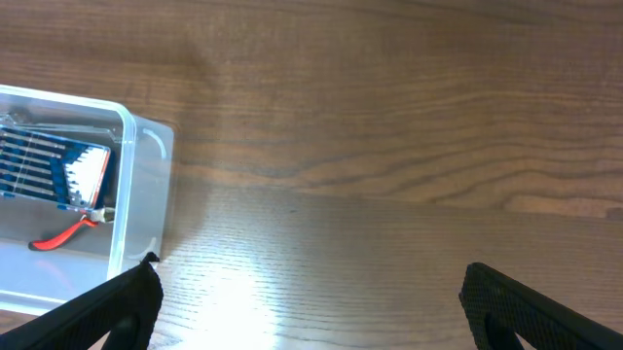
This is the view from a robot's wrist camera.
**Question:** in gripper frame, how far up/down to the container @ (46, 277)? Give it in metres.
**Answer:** 0.191 metres down

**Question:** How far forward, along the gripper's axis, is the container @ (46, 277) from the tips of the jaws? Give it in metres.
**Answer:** ~0.208 metres

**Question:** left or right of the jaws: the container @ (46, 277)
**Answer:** left

